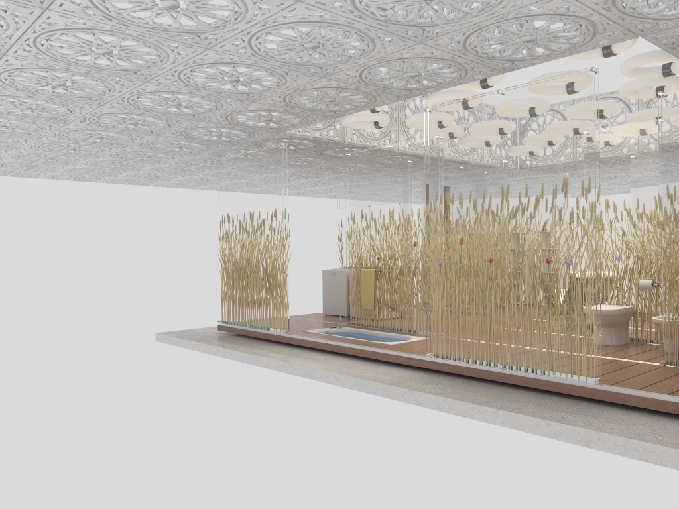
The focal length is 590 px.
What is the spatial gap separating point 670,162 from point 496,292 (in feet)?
6.71

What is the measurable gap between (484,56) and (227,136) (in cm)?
440

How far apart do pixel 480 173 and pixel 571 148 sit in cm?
91

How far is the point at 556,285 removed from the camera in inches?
199

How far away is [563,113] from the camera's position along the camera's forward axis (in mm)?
5001

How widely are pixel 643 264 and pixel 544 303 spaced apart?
8.27ft

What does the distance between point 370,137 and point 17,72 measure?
5.36 m

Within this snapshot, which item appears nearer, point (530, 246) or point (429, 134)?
point (530, 246)

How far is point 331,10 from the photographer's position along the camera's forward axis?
13.4 ft

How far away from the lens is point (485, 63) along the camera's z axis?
5.27 metres

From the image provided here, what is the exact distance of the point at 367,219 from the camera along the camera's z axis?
28.1 ft

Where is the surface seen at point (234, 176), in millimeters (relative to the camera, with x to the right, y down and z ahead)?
(-1597, -1184, 8937)

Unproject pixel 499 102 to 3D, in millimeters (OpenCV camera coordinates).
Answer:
(1488, -1414, 5463)

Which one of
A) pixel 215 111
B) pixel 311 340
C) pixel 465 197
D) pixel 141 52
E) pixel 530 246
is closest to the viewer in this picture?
pixel 141 52

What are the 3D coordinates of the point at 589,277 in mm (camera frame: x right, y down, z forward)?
(2063, 189, 4846)

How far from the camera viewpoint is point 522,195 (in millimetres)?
5297

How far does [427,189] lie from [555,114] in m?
1.52

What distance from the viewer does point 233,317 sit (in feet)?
29.5

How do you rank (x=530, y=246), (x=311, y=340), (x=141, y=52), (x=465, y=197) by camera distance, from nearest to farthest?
(x=141, y=52) < (x=530, y=246) < (x=465, y=197) < (x=311, y=340)

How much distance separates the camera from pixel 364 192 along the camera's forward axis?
862cm

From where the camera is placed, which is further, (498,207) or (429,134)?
(429,134)

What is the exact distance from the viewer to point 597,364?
4874 mm

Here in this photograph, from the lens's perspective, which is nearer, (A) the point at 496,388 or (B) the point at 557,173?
(B) the point at 557,173
